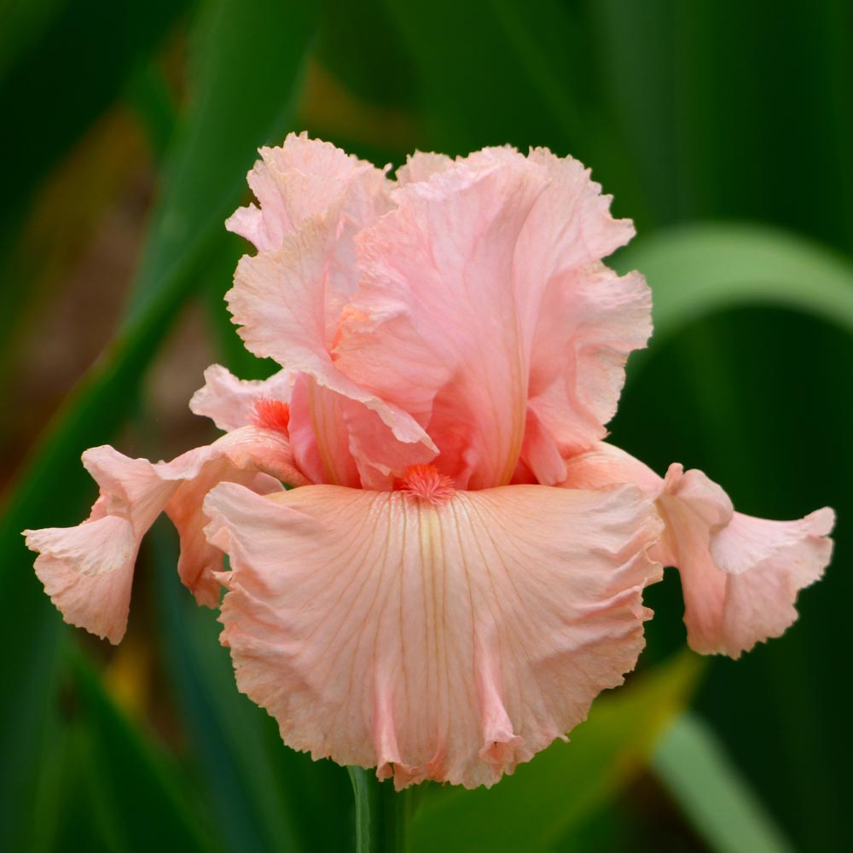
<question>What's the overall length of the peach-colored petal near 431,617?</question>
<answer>7.7 centimeters</answer>
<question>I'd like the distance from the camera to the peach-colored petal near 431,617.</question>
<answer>33.3 centimeters</answer>
